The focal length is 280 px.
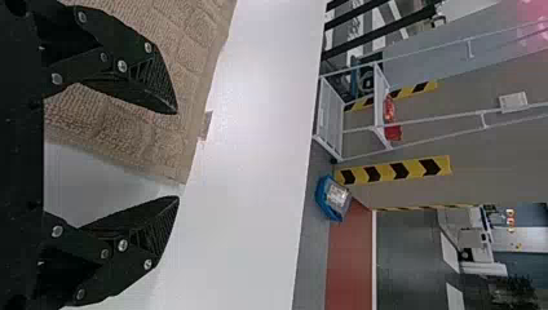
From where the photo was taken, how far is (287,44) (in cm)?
36.9

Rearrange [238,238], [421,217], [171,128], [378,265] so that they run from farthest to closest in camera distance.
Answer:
[421,217] → [378,265] → [238,238] → [171,128]

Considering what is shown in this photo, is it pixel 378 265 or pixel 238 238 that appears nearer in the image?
pixel 238 238

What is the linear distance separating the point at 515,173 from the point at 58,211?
2.16 meters

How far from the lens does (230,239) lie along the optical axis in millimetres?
241

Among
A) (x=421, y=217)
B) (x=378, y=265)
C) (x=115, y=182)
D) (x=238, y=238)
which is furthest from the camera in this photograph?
(x=421, y=217)

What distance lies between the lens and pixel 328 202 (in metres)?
1.92

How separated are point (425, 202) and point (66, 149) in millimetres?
2519

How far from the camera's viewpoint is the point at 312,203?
1.91 m

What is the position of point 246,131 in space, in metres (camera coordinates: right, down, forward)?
(-0.032, -0.023, 0.280)

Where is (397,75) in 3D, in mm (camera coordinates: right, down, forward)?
(926, -608, 2170)

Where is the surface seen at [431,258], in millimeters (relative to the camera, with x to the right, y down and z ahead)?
(2447, 1687, 4458)

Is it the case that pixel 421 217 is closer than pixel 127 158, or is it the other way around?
pixel 127 158

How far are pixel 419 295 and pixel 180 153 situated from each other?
424.7 cm

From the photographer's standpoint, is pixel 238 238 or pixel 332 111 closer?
pixel 238 238

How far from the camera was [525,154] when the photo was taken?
4.941 ft

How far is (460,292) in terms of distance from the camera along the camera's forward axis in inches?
244.77

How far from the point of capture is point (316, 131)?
6.534 feet

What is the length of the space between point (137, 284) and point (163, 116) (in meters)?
0.11

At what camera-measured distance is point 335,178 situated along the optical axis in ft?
7.21

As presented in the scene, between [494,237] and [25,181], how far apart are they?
12714 mm

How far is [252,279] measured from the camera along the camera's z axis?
0.25 metres

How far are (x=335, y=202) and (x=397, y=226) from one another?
1.83 metres
